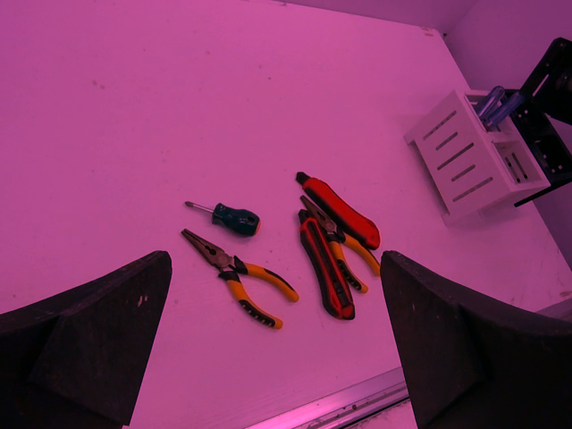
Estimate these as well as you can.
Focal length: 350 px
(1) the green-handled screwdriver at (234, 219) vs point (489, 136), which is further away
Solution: point (489, 136)
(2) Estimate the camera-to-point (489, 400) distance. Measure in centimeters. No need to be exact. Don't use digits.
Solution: seven centimetres
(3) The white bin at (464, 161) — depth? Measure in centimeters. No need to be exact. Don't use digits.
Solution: fifty-five centimetres
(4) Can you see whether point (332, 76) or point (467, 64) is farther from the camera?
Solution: point (467, 64)
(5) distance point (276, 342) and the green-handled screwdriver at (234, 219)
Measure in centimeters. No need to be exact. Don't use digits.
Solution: sixteen centimetres
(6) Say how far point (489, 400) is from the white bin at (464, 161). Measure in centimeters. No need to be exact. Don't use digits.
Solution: fifty-five centimetres
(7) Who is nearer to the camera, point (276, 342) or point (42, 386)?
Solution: point (42, 386)
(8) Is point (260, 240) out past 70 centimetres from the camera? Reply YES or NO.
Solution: NO
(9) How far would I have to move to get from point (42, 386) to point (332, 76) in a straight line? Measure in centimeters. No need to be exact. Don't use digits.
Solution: sixty-seven centimetres
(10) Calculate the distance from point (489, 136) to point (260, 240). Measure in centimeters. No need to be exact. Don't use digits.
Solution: thirty-eight centimetres
